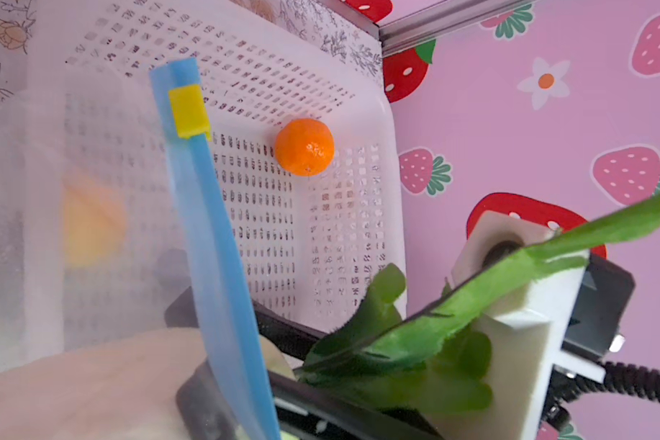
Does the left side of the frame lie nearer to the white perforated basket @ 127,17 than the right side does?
yes
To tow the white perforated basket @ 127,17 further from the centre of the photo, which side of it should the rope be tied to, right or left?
left
